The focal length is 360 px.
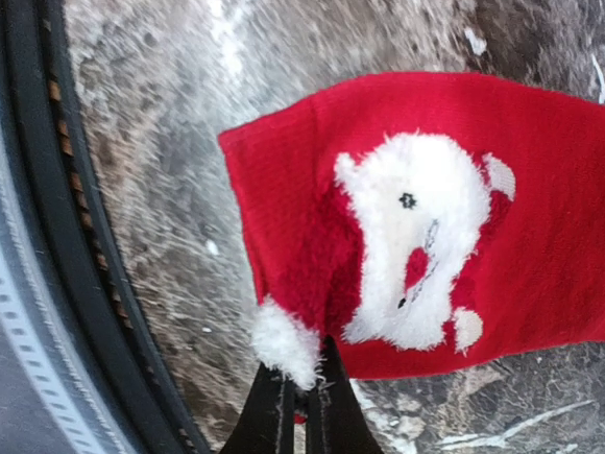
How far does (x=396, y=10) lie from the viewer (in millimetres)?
86

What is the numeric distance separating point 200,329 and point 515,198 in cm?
11.5

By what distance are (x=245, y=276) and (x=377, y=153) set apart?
0.067 m

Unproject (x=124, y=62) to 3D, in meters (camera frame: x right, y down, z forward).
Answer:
(-0.062, -0.058, 0.106)

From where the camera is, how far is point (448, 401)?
118 millimetres

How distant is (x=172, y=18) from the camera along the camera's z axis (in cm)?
9.8

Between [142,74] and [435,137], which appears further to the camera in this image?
[142,74]

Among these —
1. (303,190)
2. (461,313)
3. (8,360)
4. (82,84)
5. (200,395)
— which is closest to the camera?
(303,190)

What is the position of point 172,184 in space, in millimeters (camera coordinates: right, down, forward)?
(-44, -14, 115)

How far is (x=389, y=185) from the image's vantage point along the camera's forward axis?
0.071 metres

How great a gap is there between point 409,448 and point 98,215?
6.29 inches

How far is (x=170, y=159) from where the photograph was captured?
112 mm

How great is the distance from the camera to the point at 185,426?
150mm

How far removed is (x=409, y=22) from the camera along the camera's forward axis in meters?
0.087

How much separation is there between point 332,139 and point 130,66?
0.085 metres

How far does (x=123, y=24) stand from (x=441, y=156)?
4.45 inches

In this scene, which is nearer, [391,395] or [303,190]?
[303,190]

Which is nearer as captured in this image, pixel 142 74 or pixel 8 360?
pixel 142 74

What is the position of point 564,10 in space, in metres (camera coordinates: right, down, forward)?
(0.080, -0.065, 0.074)

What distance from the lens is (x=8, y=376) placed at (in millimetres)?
179

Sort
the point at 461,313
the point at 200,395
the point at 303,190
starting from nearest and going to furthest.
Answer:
the point at 303,190, the point at 461,313, the point at 200,395

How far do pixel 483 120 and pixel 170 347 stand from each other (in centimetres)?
13.6

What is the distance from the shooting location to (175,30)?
0.100m
